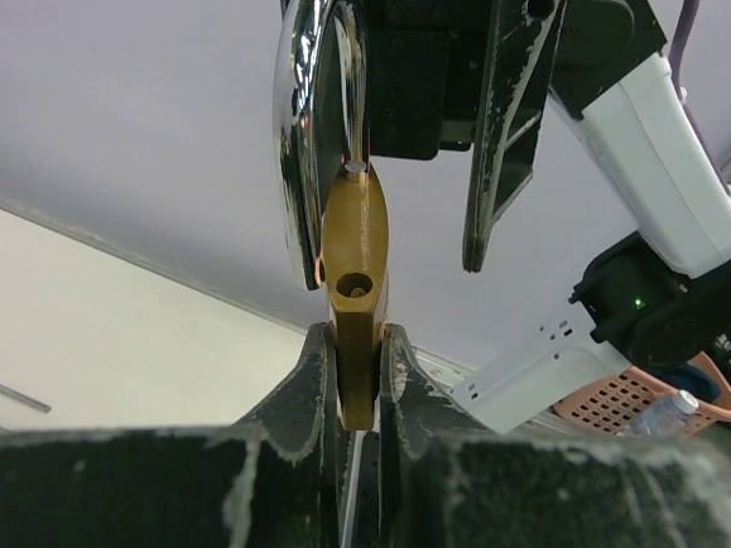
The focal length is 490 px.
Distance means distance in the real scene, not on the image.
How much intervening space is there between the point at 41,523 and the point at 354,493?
51.6 centimetres

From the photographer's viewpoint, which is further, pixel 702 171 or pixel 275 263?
pixel 275 263

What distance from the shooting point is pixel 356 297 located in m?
0.119

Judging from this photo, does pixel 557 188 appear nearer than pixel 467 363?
Yes

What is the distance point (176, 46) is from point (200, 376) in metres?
0.413

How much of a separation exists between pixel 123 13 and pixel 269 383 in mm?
495

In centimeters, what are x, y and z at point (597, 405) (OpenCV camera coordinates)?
(39.1, 22.2, 82.3)

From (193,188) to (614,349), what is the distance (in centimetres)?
58.0

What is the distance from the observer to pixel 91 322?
59.5 cm

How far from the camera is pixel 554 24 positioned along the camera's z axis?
6.25 inches

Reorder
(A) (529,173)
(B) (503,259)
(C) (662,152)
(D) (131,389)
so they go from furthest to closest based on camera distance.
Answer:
(B) (503,259), (D) (131,389), (C) (662,152), (A) (529,173)

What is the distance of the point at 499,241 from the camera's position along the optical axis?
0.718m

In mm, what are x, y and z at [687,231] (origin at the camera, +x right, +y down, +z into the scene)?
(219, -29, 330)

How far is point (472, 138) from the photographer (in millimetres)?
201

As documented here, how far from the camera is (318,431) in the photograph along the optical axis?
0.073 meters

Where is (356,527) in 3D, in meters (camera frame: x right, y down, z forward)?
(-0.009, 0.245, 0.477)

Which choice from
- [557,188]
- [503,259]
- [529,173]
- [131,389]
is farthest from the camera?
[503,259]

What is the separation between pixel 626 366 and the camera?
0.401 m

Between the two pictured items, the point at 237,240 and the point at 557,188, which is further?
the point at 237,240

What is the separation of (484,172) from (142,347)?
56.8 centimetres

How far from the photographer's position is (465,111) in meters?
0.195

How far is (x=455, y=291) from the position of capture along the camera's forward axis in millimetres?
774

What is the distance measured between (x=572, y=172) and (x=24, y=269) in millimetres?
714
